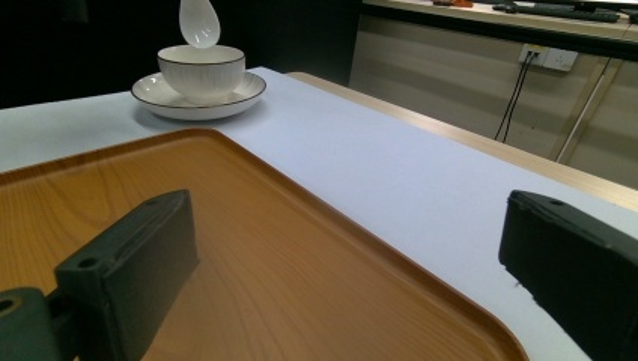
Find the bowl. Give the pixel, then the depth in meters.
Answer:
(200, 71), 0.400 meters

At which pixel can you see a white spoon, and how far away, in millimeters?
[199,21], 440 millimeters

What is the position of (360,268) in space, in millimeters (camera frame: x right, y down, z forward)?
(29, 62, 228)

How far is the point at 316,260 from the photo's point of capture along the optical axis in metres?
0.23

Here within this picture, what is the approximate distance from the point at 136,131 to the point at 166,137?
0.188 ft

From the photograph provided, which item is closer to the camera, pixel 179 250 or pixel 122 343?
pixel 122 343

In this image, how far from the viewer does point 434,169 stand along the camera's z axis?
0.36m

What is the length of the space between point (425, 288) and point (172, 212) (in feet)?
0.60

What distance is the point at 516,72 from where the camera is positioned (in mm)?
1217

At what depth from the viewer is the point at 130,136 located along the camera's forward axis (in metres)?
0.38

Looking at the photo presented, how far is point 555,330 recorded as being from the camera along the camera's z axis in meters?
0.20

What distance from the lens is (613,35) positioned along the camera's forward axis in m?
0.93

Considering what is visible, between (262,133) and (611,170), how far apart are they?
1330 millimetres

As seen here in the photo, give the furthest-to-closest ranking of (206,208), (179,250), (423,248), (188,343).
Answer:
(206,208), (423,248), (188,343), (179,250)

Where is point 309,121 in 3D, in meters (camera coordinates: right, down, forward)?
(-0.013, -0.081, 0.449)

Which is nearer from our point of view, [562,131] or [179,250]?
[179,250]

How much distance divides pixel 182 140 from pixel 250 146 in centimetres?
7.6

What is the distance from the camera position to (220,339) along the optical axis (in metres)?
0.18

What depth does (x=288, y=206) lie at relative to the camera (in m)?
0.28
